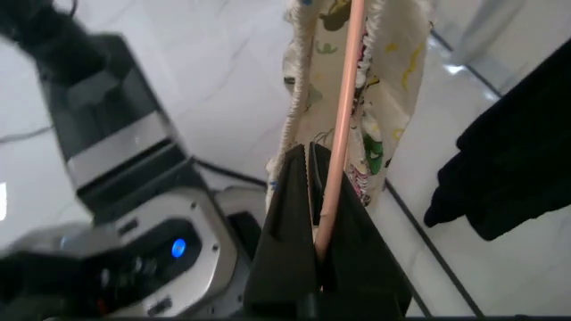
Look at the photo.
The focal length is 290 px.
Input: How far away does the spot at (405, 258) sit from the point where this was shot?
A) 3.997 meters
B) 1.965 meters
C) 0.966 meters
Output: C
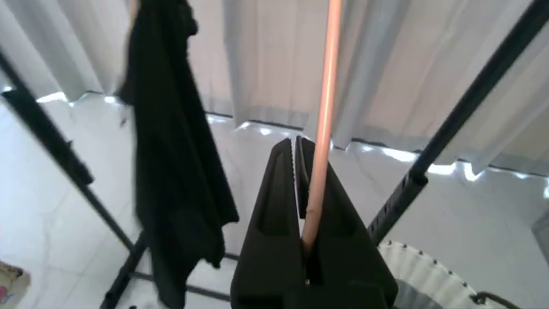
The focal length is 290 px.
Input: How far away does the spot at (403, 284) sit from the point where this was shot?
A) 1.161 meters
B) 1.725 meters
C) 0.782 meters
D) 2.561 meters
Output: C
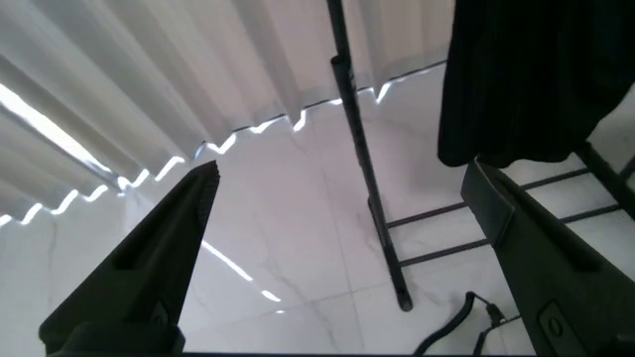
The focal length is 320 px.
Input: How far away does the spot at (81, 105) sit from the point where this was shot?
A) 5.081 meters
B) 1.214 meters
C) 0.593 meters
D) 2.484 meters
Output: B
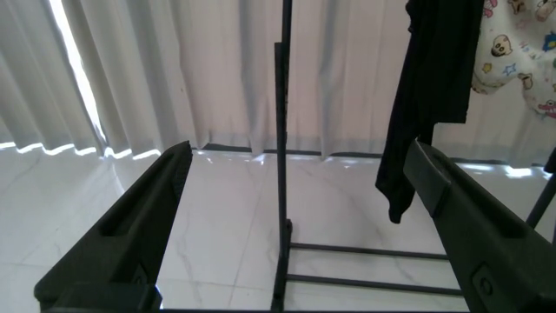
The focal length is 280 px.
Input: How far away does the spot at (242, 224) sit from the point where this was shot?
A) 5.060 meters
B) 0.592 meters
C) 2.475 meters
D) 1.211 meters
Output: D
